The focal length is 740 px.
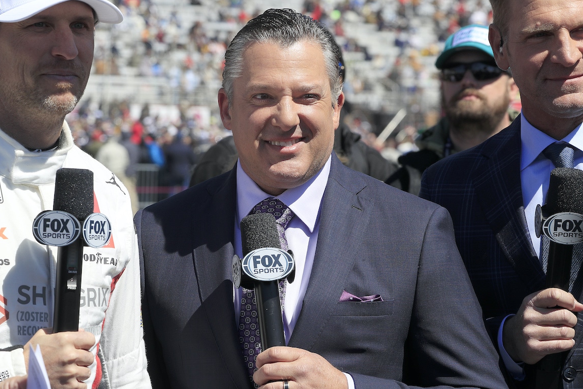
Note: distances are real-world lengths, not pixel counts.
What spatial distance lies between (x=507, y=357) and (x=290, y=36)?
141cm

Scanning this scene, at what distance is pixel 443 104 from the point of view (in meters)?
5.25

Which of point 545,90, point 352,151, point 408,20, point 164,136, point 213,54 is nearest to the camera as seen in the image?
point 545,90

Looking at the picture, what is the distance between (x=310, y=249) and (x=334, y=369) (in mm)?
522

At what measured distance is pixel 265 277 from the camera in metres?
2.08

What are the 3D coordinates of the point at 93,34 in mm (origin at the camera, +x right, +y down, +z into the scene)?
(-723, -581, 2682)

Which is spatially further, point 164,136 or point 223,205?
point 164,136

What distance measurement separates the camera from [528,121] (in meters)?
3.03

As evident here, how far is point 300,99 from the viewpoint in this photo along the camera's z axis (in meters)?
2.70

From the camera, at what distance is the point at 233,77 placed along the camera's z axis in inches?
110

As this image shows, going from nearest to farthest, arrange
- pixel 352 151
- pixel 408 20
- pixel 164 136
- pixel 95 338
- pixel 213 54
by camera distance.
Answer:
pixel 95 338 → pixel 352 151 → pixel 164 136 → pixel 213 54 → pixel 408 20

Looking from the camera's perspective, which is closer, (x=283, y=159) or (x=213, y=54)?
(x=283, y=159)

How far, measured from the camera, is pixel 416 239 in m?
2.68

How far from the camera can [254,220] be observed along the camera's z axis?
7.36 feet

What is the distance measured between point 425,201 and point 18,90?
4.96 feet

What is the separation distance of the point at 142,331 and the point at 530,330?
1.37 m

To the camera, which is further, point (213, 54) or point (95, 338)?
point (213, 54)

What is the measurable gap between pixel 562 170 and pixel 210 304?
127cm

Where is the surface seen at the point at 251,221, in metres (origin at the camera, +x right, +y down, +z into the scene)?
(-0.12, 0.08, 2.24)

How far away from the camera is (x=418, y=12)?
33274 millimetres

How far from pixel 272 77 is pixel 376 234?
69cm

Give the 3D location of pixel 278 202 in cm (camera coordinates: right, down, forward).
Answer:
(-5, 3, 279)

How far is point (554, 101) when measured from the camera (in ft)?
9.17
